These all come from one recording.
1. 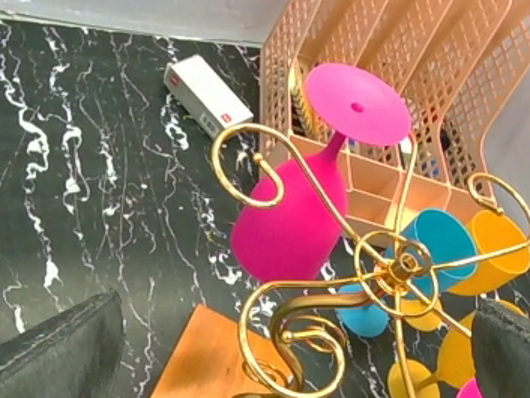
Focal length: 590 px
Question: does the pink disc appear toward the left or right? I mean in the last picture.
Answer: Right

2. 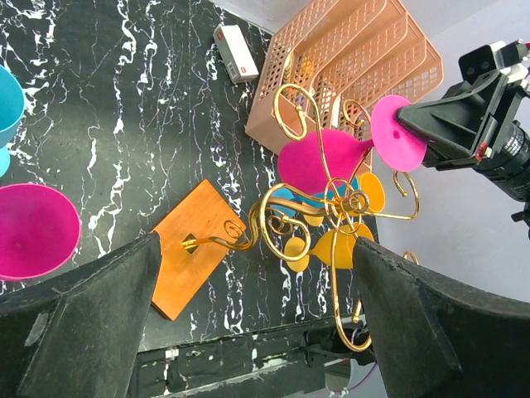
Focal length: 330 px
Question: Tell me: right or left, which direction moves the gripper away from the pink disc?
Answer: Left

